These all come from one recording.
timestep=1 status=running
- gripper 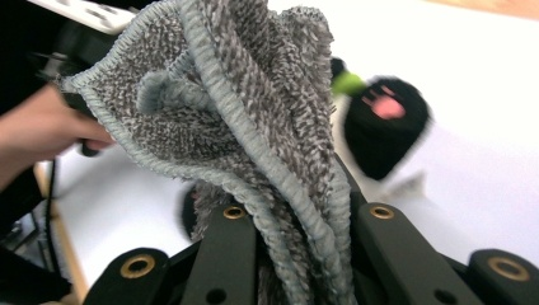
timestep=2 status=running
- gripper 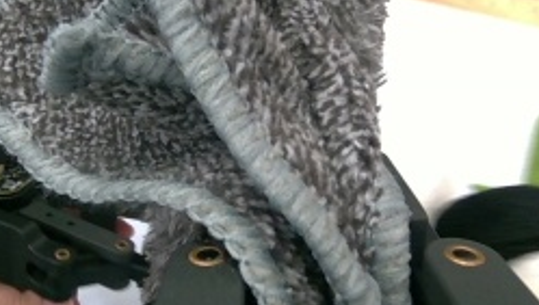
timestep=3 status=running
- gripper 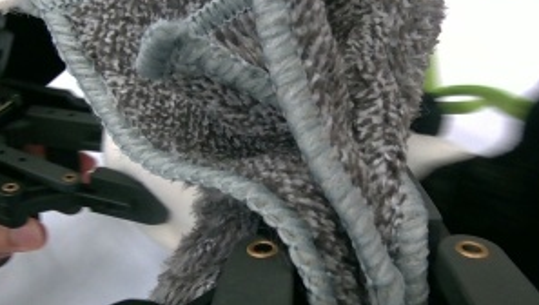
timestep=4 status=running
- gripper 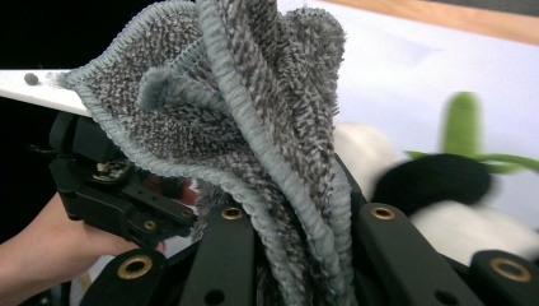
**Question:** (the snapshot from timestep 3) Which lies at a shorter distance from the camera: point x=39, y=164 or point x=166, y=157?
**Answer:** point x=166, y=157

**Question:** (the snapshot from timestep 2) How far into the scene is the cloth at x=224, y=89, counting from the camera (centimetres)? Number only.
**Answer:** 7.2

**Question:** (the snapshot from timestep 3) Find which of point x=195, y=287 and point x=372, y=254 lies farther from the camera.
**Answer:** point x=195, y=287

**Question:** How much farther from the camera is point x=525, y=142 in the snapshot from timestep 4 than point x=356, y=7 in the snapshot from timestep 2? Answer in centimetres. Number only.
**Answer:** 14.4

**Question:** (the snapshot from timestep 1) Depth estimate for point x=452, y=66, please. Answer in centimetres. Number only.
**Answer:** 27.0

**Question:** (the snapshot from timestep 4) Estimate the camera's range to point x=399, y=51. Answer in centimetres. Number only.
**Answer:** 33.4

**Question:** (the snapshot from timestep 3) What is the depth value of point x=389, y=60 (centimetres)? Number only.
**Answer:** 8.7

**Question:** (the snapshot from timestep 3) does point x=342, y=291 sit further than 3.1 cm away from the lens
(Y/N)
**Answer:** Y.

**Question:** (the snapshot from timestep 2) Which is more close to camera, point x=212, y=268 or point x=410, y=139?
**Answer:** point x=212, y=268

